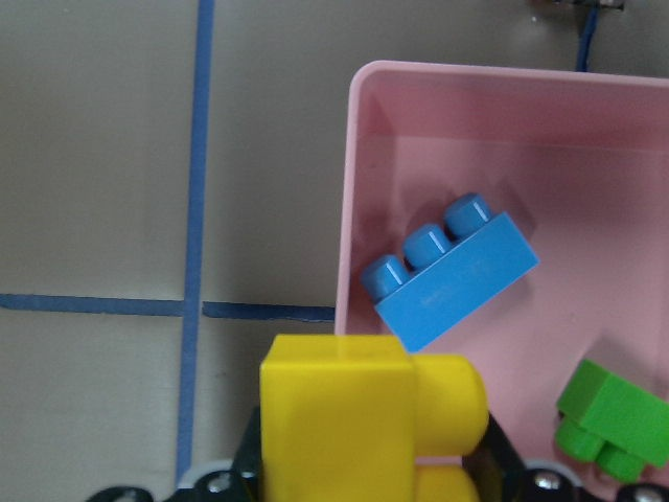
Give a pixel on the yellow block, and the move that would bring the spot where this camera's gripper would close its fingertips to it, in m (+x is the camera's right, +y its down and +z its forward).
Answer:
(356, 429), offset (-0.008, -0.015, -0.045)

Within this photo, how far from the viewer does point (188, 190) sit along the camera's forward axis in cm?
31.2

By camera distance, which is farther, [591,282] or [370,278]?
[591,282]

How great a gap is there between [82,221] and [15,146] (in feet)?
0.20

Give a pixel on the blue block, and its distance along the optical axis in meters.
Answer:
[455,277], 0.282 meters

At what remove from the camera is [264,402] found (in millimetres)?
117

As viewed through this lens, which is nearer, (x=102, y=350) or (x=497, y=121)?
(x=497, y=121)

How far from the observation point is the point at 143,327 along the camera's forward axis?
0.31 metres

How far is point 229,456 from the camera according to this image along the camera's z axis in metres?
0.32

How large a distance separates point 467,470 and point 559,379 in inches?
8.34

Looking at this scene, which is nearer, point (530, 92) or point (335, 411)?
point (335, 411)

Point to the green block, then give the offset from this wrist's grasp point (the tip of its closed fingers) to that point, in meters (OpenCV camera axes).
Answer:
[606, 417], offset (0.151, 0.043, 0.134)

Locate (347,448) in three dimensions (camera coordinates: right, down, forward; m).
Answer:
(0.002, 0.047, 0.116)

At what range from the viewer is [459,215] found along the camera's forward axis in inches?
11.51

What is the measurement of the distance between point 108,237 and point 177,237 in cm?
4.4

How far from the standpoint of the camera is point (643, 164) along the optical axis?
32.2cm

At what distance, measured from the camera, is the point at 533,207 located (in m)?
0.32

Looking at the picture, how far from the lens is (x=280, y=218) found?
315mm

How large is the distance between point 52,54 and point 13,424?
0.780 ft

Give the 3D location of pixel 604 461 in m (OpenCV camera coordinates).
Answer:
(0.170, 0.133, 0.307)
